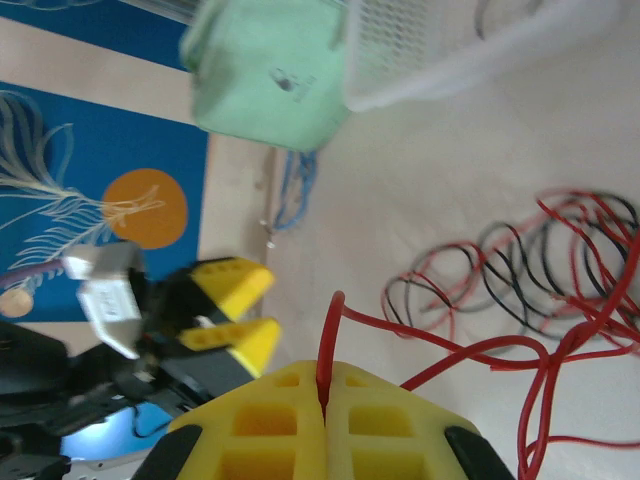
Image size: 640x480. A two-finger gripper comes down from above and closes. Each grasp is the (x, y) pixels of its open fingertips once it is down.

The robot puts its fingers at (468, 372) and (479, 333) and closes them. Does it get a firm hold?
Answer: No

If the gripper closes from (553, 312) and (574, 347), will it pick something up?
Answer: No

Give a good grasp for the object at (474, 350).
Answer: [[466, 332], [481, 375]]

